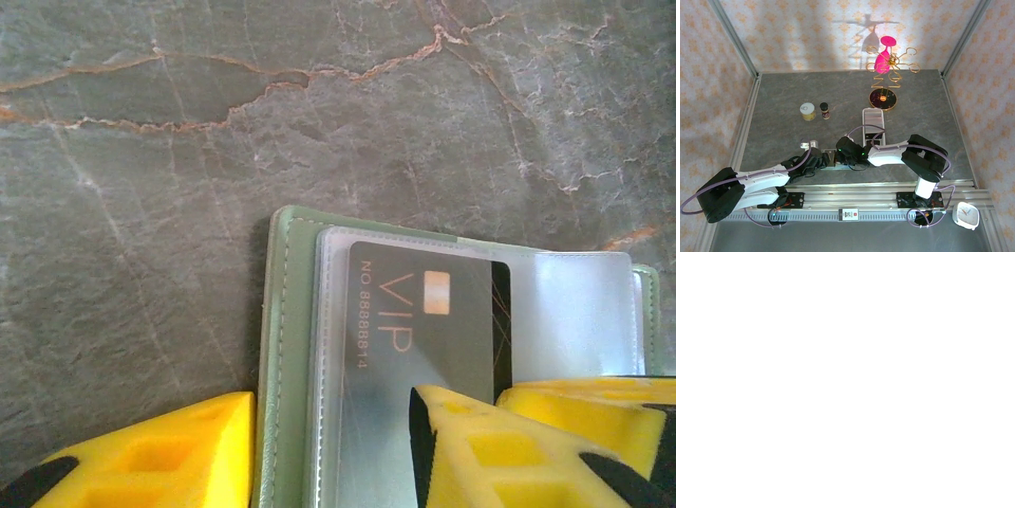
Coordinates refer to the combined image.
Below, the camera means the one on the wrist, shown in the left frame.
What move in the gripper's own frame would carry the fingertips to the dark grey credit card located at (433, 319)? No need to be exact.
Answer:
1 in right, then 0 in up, then 1 in forward
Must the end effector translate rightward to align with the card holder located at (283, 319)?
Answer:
nope
